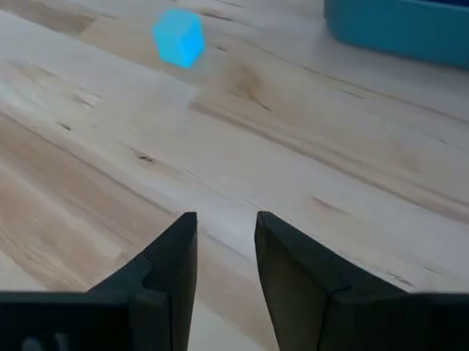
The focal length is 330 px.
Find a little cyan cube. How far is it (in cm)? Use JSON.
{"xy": [177, 30], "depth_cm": 24.8}
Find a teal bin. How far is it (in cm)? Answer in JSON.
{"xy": [452, 32], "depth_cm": 19.6}
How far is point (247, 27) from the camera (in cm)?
28.3
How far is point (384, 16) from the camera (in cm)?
20.8
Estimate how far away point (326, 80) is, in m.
0.241
